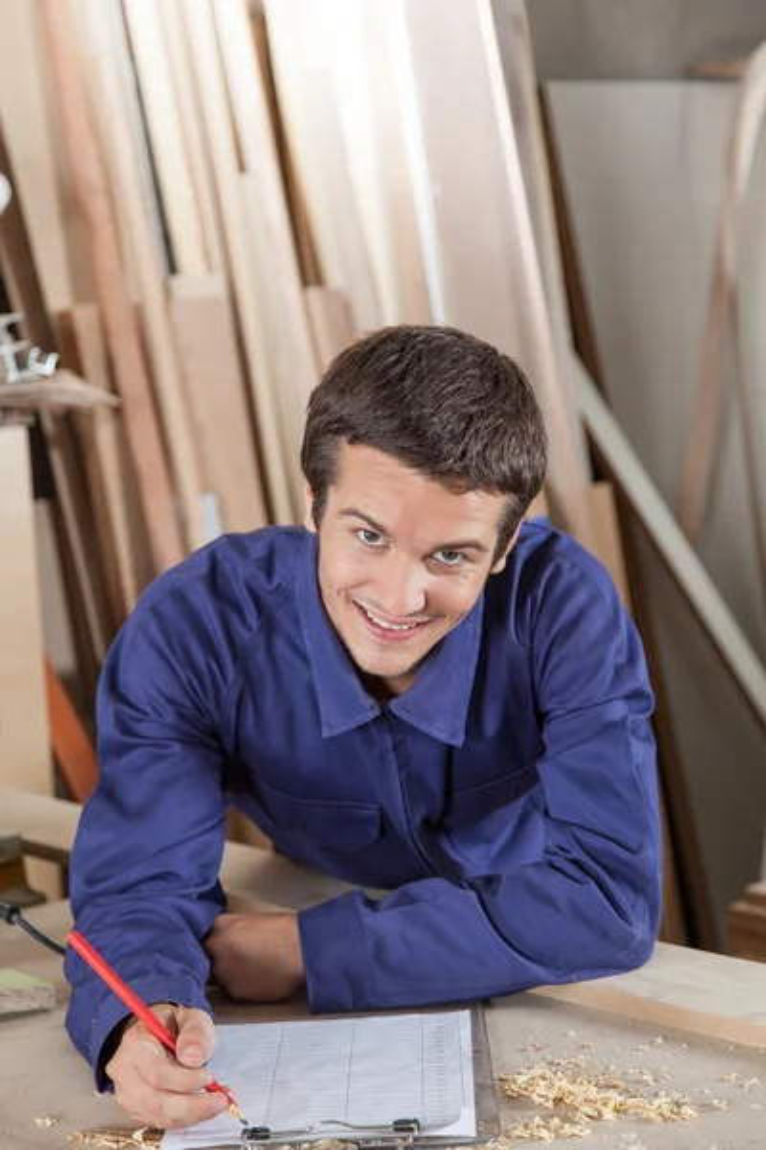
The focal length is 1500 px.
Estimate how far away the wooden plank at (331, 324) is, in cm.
353.7
